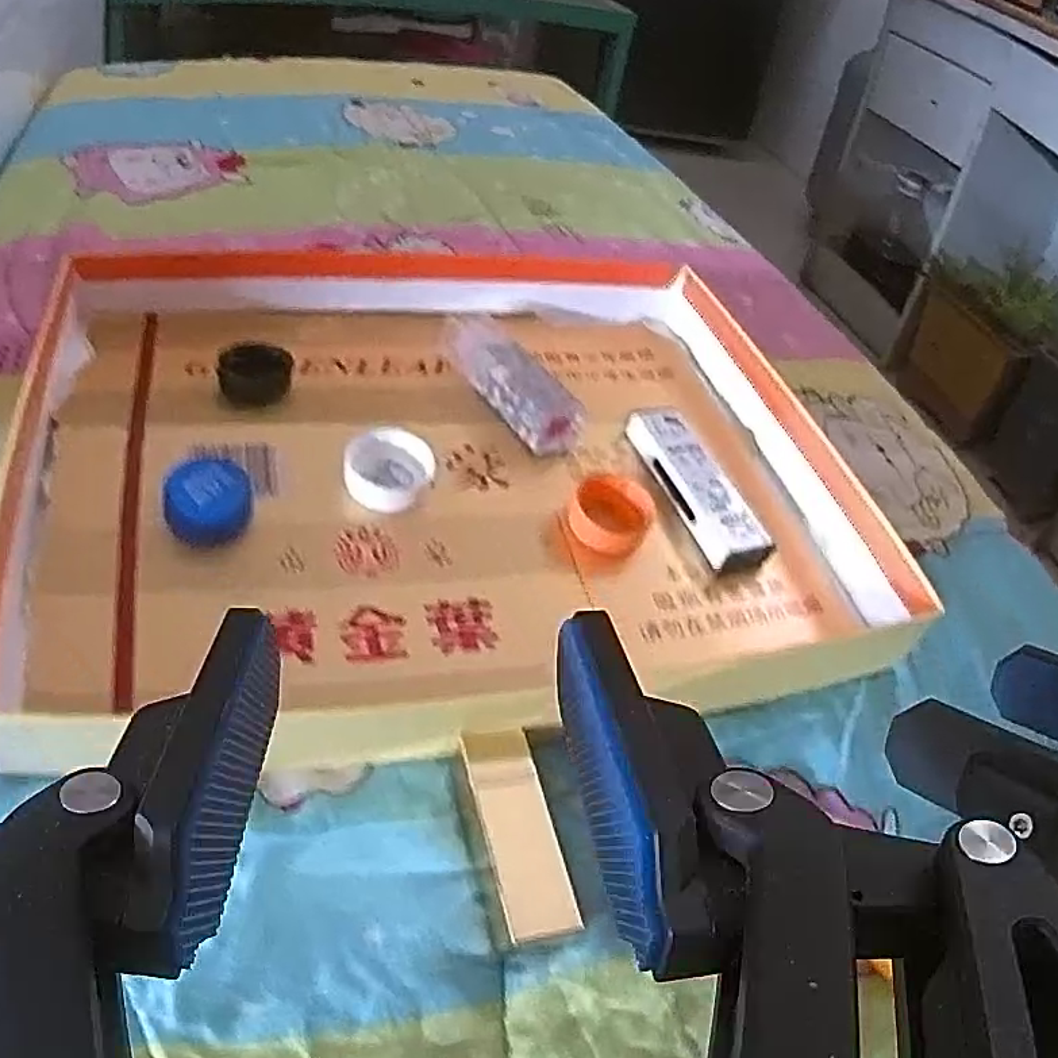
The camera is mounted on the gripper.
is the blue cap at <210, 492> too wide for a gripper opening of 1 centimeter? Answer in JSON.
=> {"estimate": true}
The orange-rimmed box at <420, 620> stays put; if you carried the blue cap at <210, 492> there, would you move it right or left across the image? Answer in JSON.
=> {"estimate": "right"}
